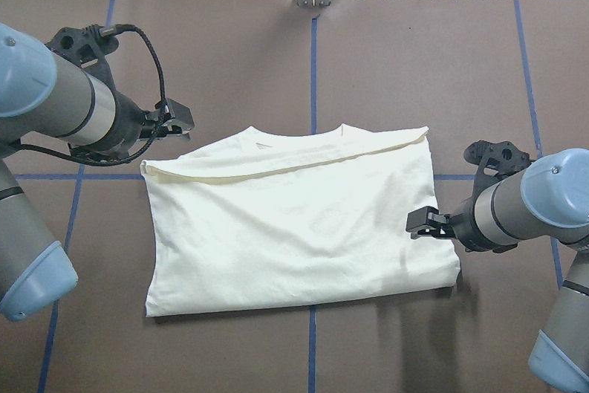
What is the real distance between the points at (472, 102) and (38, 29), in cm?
84.0
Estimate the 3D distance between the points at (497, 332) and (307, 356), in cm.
29.6
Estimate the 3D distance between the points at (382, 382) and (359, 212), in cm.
27.3
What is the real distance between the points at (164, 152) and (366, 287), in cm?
42.7
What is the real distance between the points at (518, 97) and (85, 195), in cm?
79.4
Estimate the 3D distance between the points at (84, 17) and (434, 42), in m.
0.689
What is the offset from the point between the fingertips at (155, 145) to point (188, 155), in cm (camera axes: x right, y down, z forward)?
0.1, -1.3, 17.0
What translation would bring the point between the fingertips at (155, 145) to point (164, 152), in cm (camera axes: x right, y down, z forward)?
-4.4, -2.0, 18.0
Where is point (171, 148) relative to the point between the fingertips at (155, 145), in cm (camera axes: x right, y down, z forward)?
-3.4, -2.9, 18.7
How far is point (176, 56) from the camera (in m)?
0.984
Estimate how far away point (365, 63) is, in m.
0.984
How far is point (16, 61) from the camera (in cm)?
41.3
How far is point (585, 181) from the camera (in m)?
0.497
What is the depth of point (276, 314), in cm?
81.6
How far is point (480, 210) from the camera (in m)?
0.620
